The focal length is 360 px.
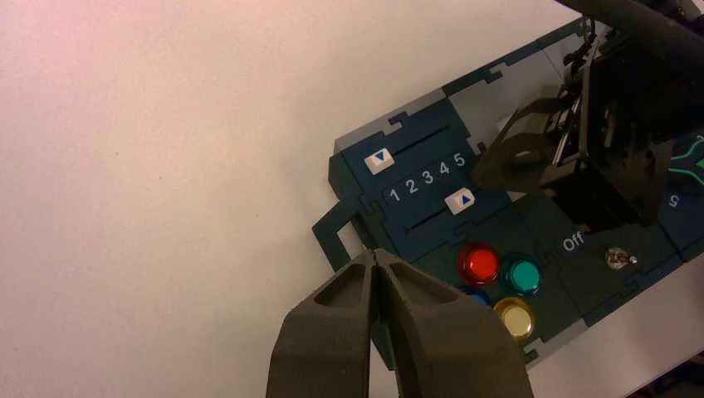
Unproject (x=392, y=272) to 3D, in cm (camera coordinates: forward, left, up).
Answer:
(11.3, -1.3, -2.3)

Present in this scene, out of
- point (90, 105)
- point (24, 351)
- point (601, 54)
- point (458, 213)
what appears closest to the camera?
point (601, 54)

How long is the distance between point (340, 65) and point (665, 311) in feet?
1.378

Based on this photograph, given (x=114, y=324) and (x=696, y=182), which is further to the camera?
(x=114, y=324)

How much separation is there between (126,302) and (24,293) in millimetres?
90

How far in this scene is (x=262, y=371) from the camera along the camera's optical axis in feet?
1.069

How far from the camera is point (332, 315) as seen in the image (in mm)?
84

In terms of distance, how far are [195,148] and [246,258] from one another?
0.121 m

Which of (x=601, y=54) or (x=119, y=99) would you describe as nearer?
(x=601, y=54)

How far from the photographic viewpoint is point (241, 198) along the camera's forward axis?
0.352 meters

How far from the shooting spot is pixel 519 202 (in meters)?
0.280

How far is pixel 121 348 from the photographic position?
0.320 m

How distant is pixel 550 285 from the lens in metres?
0.270

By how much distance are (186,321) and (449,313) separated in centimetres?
31.1

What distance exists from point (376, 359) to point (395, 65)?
30.2 cm

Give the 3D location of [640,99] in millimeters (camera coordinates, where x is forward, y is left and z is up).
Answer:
(165, -134, 47)

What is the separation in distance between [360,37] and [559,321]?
1.083 ft

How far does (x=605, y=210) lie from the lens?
15.3cm

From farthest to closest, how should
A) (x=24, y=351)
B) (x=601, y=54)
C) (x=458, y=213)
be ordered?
(x=24, y=351) → (x=458, y=213) → (x=601, y=54)

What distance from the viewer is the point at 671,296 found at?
0.365 meters

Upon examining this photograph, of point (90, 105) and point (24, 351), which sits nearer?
point (24, 351)

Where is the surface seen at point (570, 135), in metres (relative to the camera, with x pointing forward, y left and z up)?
(0.171, -0.105, 0.031)

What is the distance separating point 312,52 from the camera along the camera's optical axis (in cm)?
38.4
